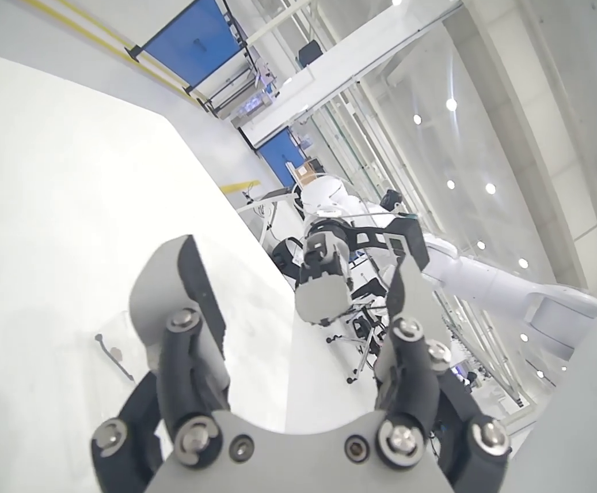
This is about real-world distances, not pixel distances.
line length the spot at (308, 91) to the spot at (32, 152): 487 centimetres.
Euclidean distance the spot at (335, 33) to the spot at (176, 360): 625 centimetres.
d_depth(the spot at (335, 33), the spot at (501, 115)): 71 centimetres.
line length the spot at (240, 179) to the spot at (501, 115): 416 centimetres.
depth to the spot at (409, 147): 563 centimetres.
